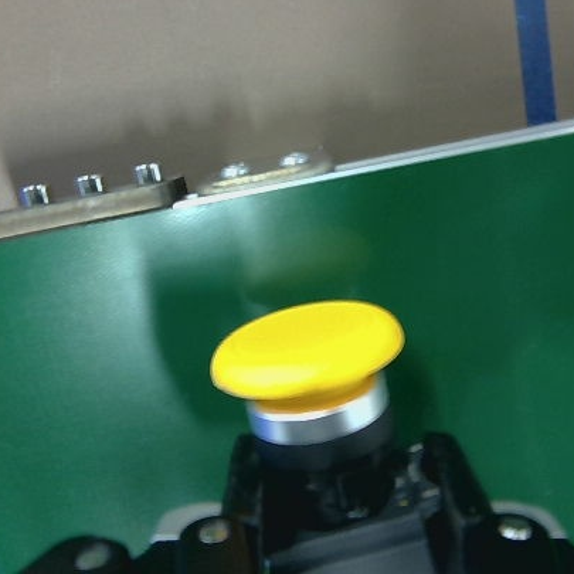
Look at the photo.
camera range to the yellow button (meters)	0.135
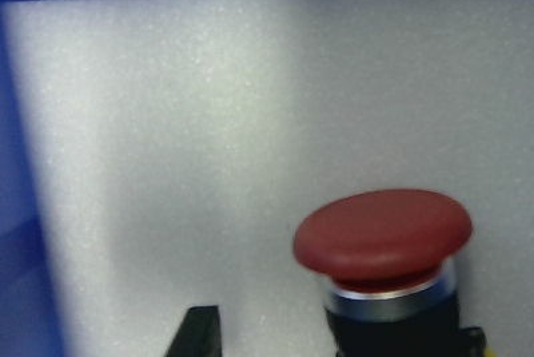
camera range to the red button (meters)	0.122
